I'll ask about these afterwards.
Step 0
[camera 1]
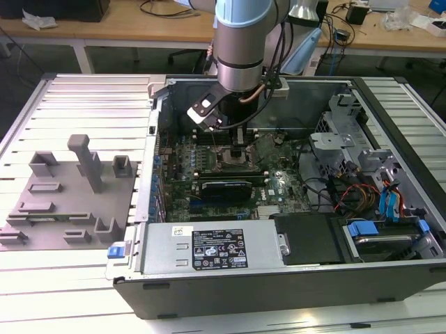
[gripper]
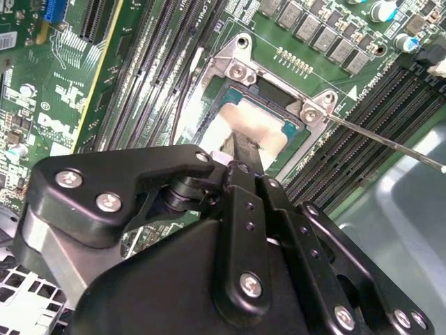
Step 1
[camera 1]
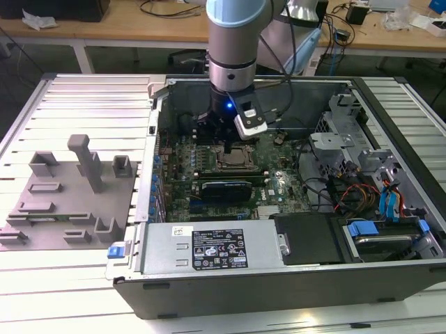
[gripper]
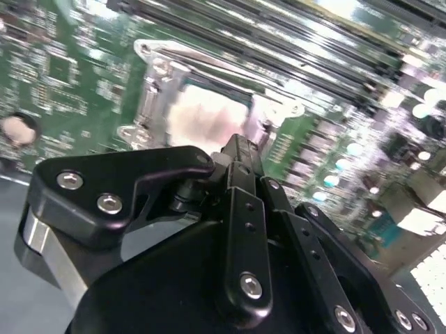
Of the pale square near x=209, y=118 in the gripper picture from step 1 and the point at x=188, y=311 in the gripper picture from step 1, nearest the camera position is the point at x=188, y=311 in the gripper picture from step 1.
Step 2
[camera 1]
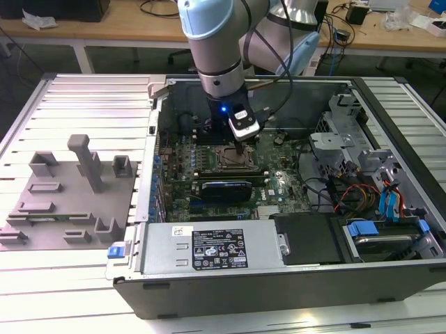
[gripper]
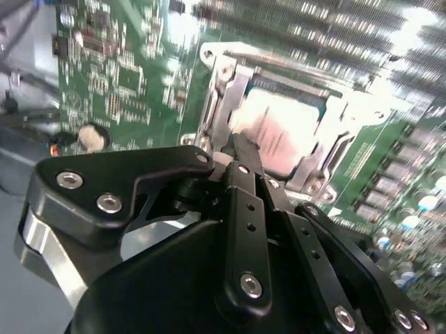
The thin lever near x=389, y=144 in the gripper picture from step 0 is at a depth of 10.8 centimetres.
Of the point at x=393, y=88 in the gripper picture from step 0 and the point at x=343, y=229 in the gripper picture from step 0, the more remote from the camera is the point at x=343, y=229 in the gripper picture from step 0.
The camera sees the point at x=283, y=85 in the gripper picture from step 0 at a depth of 14.5 centimetres.
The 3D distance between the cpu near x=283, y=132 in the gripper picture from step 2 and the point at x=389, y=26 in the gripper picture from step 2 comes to 6.7 centimetres.
